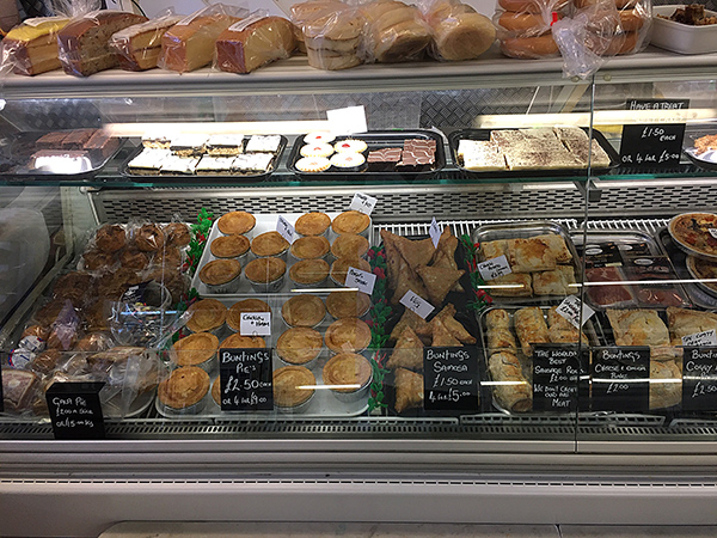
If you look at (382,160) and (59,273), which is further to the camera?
(59,273)

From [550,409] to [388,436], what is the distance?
58 centimetres

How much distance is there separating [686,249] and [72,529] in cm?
272

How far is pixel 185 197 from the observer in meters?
2.73

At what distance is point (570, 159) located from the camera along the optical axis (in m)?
2.00

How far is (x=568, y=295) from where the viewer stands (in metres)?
2.45

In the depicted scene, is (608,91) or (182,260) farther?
(182,260)

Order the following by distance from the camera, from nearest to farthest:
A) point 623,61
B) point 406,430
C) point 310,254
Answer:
point 623,61 < point 406,430 < point 310,254

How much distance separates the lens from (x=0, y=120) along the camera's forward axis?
2156 mm

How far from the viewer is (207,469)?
6.86 feet

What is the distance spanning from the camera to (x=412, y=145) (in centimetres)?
216

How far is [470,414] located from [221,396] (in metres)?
0.90

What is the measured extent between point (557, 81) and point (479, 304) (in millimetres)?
976

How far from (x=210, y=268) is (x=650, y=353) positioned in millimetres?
1837

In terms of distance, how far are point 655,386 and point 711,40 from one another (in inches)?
45.0

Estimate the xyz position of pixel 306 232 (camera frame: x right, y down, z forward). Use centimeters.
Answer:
(-24, -17, 266)

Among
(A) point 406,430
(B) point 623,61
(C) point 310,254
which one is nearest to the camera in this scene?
(B) point 623,61

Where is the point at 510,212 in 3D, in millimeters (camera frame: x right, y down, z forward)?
(703, -262, 2625)

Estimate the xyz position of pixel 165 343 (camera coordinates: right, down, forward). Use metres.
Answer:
(-0.79, 0.31, 2.33)

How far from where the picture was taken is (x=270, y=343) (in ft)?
7.50

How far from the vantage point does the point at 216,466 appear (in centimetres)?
209

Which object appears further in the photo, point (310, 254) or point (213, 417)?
point (310, 254)

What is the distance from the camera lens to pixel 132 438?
207cm
